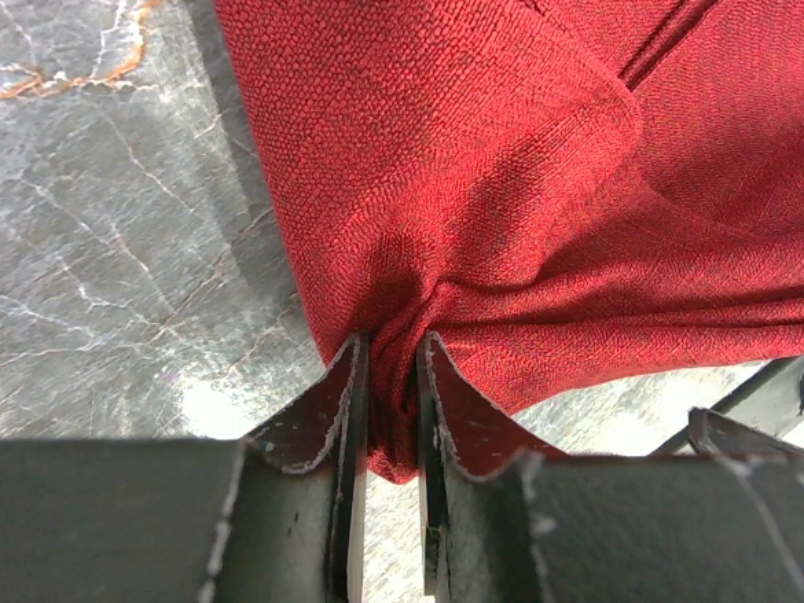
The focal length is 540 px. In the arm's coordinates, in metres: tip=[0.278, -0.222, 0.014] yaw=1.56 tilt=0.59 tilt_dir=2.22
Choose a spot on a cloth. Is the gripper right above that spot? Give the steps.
Cloth: pixel (549, 155)
Spot straight below the gripper: (393, 342)
Gap right in the picture ≈ 0.047 m
Gap up in the picture ≈ 0.047 m
Picture right, in the arm's axes = (cos(yaw), sin(yaw)) = (cos(1.56), sin(1.56)) = (0.011, 1.000)
Picture up, in the arm's axes = (-sin(yaw), cos(yaw)) = (-1.000, 0.011)
Move = gap right · picture right + gap up · picture up = 0.047 · (0.011, 1.000) + 0.047 · (-1.000, 0.011) = (-0.046, 0.048) m
New position = tip + move = (0.278, -0.222) + (-0.046, 0.048) = (0.232, -0.174) m
Distance to move = √((-0.046)² + 0.048²) = 0.066 m
Lined up (within 0.02 m)? 0.066 ≥ 0.02, so no
